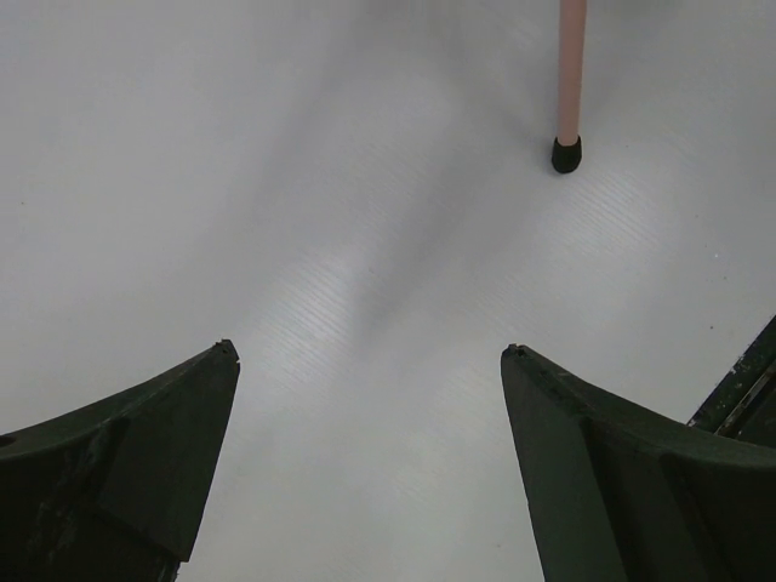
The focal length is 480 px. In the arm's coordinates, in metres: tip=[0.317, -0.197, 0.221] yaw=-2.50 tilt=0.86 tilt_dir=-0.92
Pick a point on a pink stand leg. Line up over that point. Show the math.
Pink stand leg: at (566, 150)
Going straight down, the gripper lands at: (385, 318)
Gap right in the image ≈ 0.125 m
Gap up in the image ≈ 0.116 m
Image right, in the arm's axes = (cos(yaw), sin(yaw)) = (cos(-2.50), sin(-2.50)) = (-0.801, -0.598)
Image up, in the arm's axes = (-sin(yaw), cos(yaw)) = (0.598, -0.801)
Move = gap right × image right + gap up × image up = 0.125 × (-0.801, -0.598) + 0.116 × (0.598, -0.801) = (-0.031, -0.168) m
Goal = tip + move = (0.317, -0.197) + (-0.031, -0.168) = (0.286, -0.365) m
Length of the move = √((-0.031)² + (-0.168)²) = 0.171 m
Lined up to begin with (within 0.02 m)? 0.171 ≥ 0.02, so no
